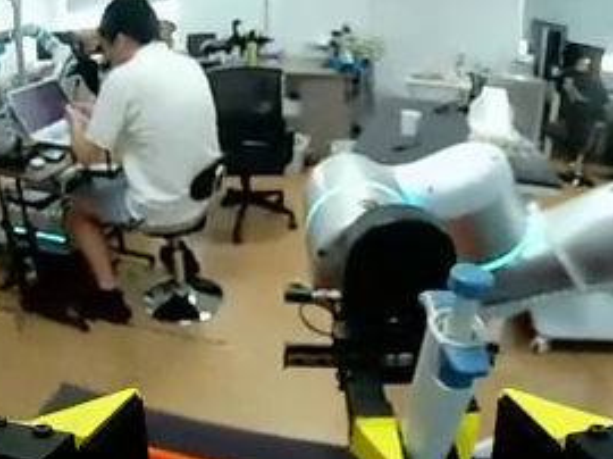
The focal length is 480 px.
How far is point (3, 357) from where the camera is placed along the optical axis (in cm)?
166.8

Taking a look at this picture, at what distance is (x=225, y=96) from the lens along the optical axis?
290.5cm

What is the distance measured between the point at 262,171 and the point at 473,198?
2338mm

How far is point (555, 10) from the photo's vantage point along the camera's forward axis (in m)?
4.130

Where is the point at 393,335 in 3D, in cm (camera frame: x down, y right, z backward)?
(6.4, 5.3, -28.6)

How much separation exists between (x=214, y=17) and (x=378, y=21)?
1.741m

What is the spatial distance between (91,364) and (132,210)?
0.630 meters

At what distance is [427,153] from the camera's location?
1597 millimetres

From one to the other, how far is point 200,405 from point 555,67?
14.252ft

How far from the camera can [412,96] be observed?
3142 millimetres

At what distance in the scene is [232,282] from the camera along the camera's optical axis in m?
2.268

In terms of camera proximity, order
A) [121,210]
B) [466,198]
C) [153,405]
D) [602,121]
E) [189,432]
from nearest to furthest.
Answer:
[466,198] < [189,432] < [153,405] < [121,210] < [602,121]

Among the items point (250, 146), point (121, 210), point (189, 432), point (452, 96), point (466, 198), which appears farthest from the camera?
point (452, 96)

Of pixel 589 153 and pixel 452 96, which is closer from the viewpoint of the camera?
pixel 452 96

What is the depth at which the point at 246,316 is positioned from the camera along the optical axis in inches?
79.99

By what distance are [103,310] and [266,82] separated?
1.712 metres

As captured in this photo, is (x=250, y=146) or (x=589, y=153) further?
(x=589, y=153)

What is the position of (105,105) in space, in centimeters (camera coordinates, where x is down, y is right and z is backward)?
(-42.2, -69.2, -152.0)

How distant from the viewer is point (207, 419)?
1.500 meters

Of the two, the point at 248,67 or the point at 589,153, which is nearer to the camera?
the point at 248,67

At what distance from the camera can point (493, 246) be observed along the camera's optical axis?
41.9 cm

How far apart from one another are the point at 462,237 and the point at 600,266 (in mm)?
137

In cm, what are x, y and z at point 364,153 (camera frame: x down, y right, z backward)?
(-24.8, 18.9, -155.5)
